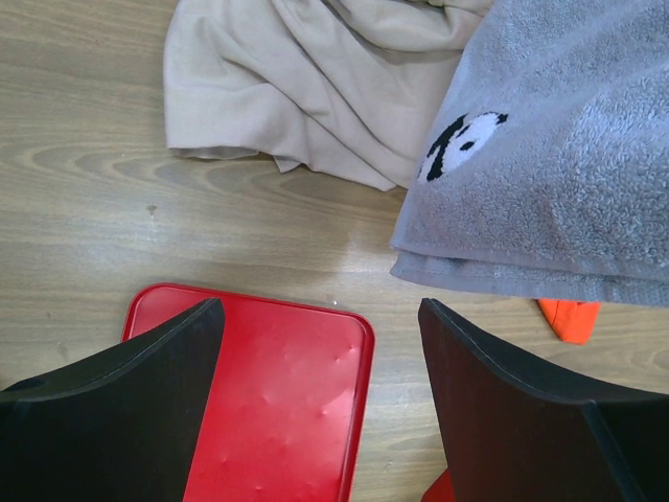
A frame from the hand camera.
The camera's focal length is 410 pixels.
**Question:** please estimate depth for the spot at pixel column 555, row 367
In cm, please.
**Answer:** Approximately 8.5 centimeters

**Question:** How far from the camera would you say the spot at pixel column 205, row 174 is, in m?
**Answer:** Approximately 0.307 meters

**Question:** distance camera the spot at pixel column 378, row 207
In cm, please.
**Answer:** Approximately 34.7 centimeters

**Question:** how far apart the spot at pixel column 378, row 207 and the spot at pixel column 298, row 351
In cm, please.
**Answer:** Approximately 13.6 centimeters

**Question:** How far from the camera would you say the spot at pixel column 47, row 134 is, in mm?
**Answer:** Approximately 278 millimeters

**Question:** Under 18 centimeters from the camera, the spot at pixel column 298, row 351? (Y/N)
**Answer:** N

